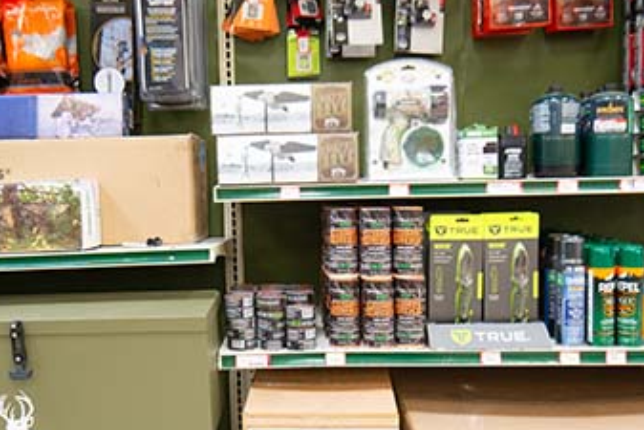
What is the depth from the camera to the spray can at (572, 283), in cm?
150.9
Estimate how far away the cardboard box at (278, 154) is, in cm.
154.7
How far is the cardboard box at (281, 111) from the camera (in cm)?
156.6
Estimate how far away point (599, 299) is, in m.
1.506
